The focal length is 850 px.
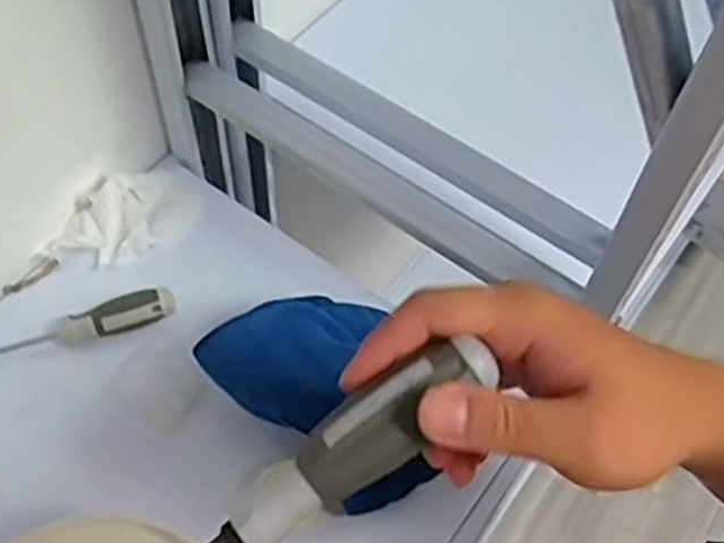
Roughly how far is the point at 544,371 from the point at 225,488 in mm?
394

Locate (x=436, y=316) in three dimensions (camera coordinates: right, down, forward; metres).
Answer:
(0.028, 0.017, 0.318)

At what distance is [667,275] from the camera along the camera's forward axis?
1884 mm

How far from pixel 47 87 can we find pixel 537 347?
509 millimetres

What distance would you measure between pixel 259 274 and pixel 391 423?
41.1 centimetres

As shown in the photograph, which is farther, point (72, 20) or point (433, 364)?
point (72, 20)

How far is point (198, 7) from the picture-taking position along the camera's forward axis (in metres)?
0.660

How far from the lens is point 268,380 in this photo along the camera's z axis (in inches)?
22.38

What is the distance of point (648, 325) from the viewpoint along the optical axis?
6.376ft

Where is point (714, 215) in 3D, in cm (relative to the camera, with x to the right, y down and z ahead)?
(71.8, -11.4, 173.6)

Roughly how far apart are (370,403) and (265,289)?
0.398m

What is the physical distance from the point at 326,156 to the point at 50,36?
0.762 ft

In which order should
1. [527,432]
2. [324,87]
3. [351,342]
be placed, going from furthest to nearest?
[324,87], [351,342], [527,432]

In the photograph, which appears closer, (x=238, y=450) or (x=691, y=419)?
(x=691, y=419)

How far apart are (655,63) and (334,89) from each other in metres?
0.321

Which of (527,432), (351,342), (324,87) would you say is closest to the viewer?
(527,432)

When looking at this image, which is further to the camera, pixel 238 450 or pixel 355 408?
pixel 238 450

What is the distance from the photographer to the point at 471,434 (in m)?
0.300

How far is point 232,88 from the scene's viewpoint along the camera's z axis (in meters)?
0.697

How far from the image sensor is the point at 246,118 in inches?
26.53

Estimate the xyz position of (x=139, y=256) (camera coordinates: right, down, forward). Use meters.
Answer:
(-0.181, -0.012, 0.691)

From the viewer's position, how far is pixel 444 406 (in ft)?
0.987

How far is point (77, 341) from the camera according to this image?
65.2 centimetres
